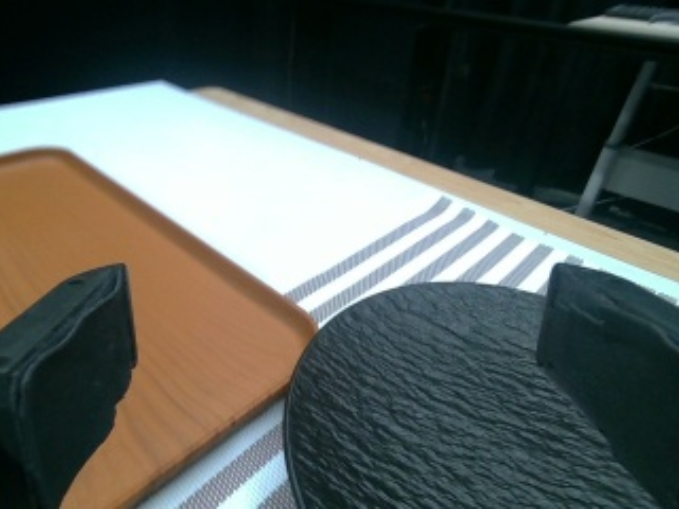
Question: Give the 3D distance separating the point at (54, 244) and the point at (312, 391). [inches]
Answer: The point at (54, 244) and the point at (312, 391) sit about 9.0 in from each other.

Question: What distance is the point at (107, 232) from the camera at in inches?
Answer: Relative to the camera, the point at (107, 232) sits at a depth of 13.1 in.

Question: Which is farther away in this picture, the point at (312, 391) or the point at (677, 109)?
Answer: Between the point at (312, 391) and the point at (677, 109), the more distant from the lens is the point at (677, 109).

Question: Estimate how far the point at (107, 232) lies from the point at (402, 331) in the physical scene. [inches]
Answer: Taking depth into account, the point at (402, 331) and the point at (107, 232) are 9.1 in apart.

